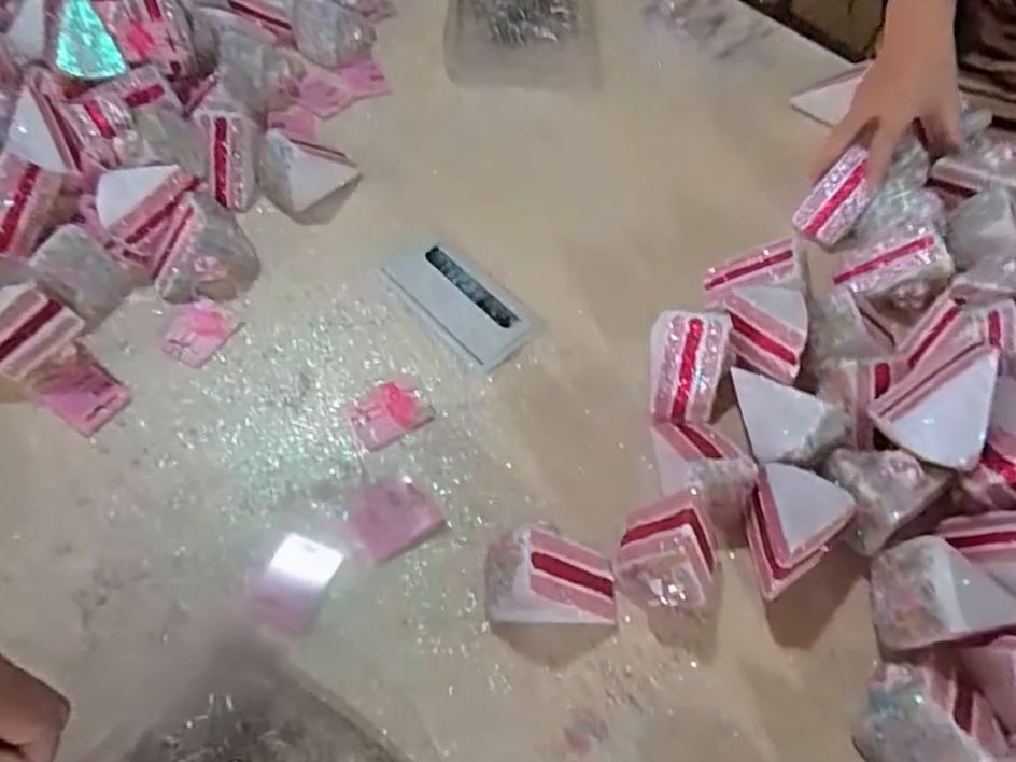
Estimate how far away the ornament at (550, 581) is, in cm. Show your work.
Edge pixels: (484, 576), (613, 576)
Real span ~ 8.7 cm
Span in pixels = 613 - 484 = 129 px
Focal length ~ 690 px
Distance = focal length * real span / span in pixels = 690 * 8.7 / 129 = 46.5 cm
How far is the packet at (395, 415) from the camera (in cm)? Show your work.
Edge pixels: (353, 431), (421, 393)
Real span ~ 6.4 cm
Span in pixels = sqrt((421 - 353)**2 + (431 - 393)**2) = 78 px
Distance = focal length * real span / span in pixels = 690 * 6.4 / 78 = 56.6 cm
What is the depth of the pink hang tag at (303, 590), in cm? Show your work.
Edge pixels: (314, 540), (270, 626)
Real span ~ 7.0 cm
Span in pixels = sqrt((314 - 270)**2 + (626 - 540)**2) = 97 px
Distance = focal length * real span / span in pixels = 690 * 7.0 / 97 = 49.8 cm
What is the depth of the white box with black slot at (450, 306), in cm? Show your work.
Edge pixels: (407, 250), (518, 350)
Real span ~ 14.0 cm
Span in pixels = sqrt((518 - 407)**2 + (350 - 250)**2) = 149 px
Distance = focal length * real span / span in pixels = 690 * 14.0 / 149 = 64.8 cm
